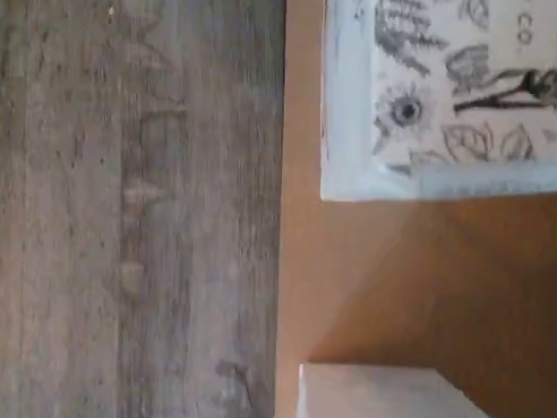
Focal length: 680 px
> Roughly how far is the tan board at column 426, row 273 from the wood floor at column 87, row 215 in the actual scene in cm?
20 cm
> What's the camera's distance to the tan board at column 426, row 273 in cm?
33 cm
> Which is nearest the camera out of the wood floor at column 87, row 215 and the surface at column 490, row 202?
the surface at column 490, row 202
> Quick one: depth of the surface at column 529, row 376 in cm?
33 cm
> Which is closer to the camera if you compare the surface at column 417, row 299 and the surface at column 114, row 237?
the surface at column 417, row 299
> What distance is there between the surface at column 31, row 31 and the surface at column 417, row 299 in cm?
27 cm
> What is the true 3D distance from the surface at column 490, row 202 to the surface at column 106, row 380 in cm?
24 cm
